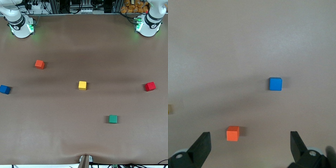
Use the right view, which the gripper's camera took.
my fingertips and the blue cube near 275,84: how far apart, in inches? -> The gap is 16.2 in.
